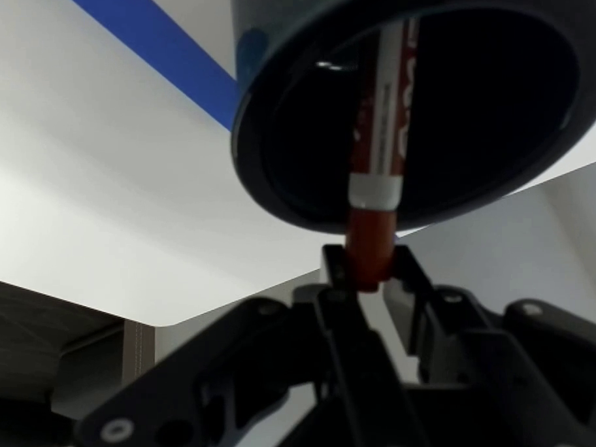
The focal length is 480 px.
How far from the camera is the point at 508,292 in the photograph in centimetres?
98.5

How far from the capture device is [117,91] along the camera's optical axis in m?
0.21

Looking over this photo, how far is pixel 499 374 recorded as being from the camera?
9.2 centimetres

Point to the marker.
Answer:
(381, 151)

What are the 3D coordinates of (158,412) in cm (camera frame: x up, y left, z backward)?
(-3.4, 2.5, -8.5)

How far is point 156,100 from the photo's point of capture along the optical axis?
0.22 meters

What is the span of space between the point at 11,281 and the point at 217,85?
0.784ft

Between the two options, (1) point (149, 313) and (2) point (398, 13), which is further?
(1) point (149, 313)

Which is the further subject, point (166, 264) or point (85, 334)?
point (85, 334)

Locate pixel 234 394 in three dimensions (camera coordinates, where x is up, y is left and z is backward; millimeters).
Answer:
(-37, 14, -104)

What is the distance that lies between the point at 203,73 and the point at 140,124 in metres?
0.04

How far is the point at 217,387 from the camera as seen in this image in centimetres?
9.6

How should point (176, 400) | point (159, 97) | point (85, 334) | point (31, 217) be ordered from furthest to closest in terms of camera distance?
point (85, 334), point (31, 217), point (159, 97), point (176, 400)

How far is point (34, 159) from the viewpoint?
0.800ft

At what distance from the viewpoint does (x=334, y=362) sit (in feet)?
0.31

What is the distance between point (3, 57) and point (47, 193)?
0.311 feet

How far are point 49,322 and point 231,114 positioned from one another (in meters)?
2.19

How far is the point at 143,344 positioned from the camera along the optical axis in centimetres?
171.6
